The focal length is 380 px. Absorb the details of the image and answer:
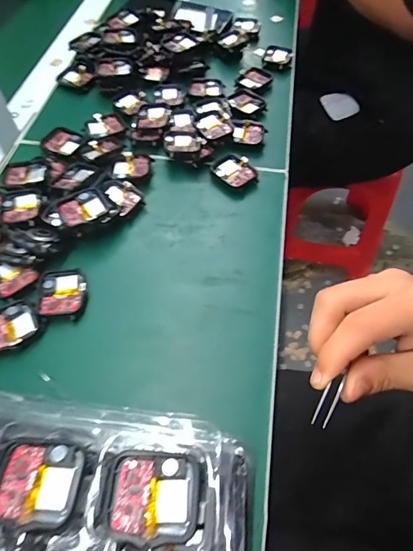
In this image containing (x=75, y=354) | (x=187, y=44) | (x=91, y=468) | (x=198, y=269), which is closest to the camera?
(x=91, y=468)

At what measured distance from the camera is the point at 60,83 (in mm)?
479

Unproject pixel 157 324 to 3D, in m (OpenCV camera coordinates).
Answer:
(-0.040, 0.039, 0.308)

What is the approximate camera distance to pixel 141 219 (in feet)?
1.208

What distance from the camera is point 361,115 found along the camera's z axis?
0.711m

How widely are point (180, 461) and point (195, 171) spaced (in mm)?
289

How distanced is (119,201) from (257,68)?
0.924 feet

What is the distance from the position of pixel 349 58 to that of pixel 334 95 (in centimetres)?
6.7

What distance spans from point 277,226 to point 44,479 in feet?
0.891

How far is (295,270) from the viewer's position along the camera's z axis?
3.945 feet

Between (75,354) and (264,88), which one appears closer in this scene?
(75,354)

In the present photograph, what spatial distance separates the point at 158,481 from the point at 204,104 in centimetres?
40.0

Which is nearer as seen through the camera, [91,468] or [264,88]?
[91,468]

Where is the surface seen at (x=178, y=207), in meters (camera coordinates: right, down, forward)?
(-0.028, -0.067, 0.380)

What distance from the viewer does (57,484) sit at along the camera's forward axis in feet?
0.604

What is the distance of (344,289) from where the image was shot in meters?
0.235

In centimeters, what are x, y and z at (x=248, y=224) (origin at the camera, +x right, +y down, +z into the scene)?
(4.0, -4.9, 36.7)

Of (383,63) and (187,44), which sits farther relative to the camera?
(383,63)

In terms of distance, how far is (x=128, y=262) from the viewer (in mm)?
337

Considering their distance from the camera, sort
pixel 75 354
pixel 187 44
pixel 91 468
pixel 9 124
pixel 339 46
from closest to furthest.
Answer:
pixel 91 468 < pixel 75 354 < pixel 9 124 < pixel 187 44 < pixel 339 46

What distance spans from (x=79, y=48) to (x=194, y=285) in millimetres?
368

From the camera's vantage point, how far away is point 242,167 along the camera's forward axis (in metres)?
0.395

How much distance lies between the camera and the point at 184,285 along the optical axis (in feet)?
1.073
